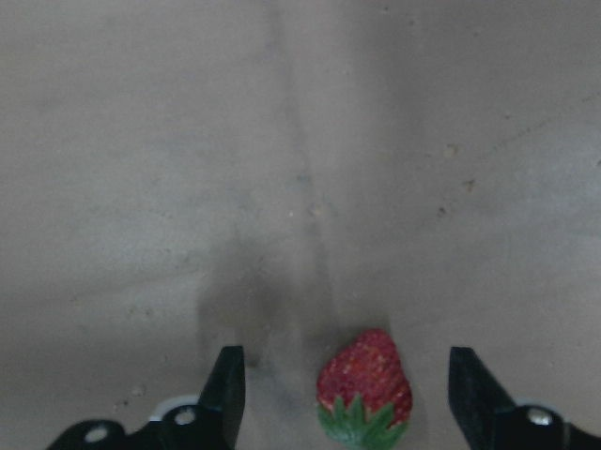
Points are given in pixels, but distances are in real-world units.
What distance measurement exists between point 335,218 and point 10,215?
10.8 centimetres

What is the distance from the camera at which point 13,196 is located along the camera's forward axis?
0.143 meters

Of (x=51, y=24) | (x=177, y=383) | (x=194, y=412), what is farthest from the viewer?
(x=177, y=383)

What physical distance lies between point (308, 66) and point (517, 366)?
135 mm

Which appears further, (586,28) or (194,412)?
(586,28)

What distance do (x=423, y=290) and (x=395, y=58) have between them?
8.1 cm

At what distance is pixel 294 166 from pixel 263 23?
0.151 ft

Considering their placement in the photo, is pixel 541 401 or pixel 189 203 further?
pixel 541 401

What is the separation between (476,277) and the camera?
0.524 ft

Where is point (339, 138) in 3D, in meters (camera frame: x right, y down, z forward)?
(0.010, -0.029, 0.148)

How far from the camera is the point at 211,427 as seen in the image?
3.89 inches

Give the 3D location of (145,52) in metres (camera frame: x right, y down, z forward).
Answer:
(-0.052, -0.055, 0.138)

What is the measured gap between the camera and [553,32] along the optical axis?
0.147 m

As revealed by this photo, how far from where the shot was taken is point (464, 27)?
144mm

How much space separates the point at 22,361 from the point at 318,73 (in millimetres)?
142

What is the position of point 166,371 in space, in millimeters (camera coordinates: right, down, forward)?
(-51, 53, 157)

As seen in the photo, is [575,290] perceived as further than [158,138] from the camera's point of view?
Yes

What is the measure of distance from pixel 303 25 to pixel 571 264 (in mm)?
128

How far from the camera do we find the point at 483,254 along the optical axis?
158 mm

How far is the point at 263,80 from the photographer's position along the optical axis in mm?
143

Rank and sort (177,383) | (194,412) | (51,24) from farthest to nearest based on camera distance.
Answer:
(177,383) → (51,24) → (194,412)

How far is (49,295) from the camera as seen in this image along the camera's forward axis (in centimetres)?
14.9

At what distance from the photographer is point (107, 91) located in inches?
5.49
